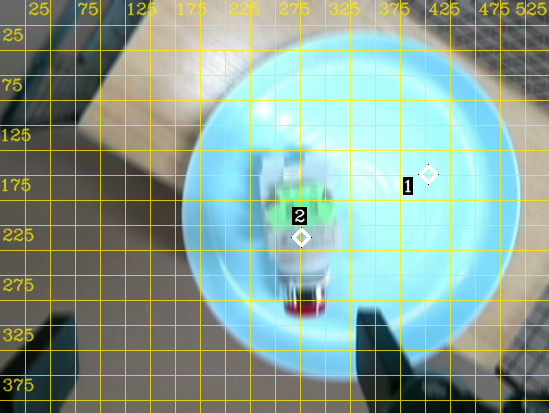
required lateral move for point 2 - right
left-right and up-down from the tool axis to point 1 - 113 mm right and 35 mm up
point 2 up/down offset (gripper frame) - 9 mm up
